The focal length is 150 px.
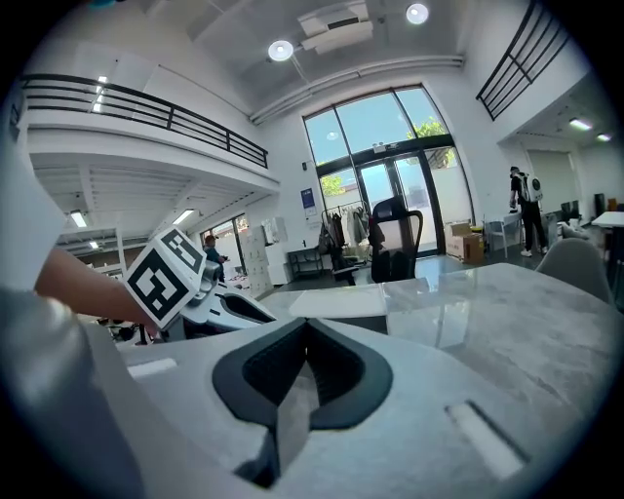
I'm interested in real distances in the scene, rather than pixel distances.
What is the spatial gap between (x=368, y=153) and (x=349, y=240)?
2.076 m

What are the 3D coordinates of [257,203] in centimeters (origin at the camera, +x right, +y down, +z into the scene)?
(-147.7, -121.0, 386.2)

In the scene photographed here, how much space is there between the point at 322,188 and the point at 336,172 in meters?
0.512

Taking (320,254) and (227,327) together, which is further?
(320,254)

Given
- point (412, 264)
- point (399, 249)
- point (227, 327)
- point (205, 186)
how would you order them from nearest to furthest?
1. point (227, 327)
2. point (412, 264)
3. point (399, 249)
4. point (205, 186)

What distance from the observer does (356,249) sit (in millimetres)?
3167

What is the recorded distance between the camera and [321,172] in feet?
10.975

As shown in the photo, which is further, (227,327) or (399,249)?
(399,249)

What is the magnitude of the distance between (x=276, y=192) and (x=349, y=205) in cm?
184.5

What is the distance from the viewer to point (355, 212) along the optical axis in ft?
9.165

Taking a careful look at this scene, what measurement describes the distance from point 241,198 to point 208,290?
14.750 feet

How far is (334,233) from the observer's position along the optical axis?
9.918 feet

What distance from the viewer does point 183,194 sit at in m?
2.376

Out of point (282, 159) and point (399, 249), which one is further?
point (282, 159)

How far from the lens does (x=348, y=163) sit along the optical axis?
311.4 centimetres

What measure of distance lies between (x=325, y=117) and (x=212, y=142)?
2866 millimetres

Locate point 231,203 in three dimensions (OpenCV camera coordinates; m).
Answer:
(-2.442, -1.339, 4.104)

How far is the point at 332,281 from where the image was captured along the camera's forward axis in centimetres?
276.1

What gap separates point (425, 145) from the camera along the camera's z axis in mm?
2411

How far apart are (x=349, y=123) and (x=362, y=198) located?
6.524ft

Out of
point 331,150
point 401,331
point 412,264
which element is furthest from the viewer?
point 331,150

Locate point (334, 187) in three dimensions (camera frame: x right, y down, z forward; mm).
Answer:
(560, -1401, 3318)

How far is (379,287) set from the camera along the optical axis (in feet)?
1.305
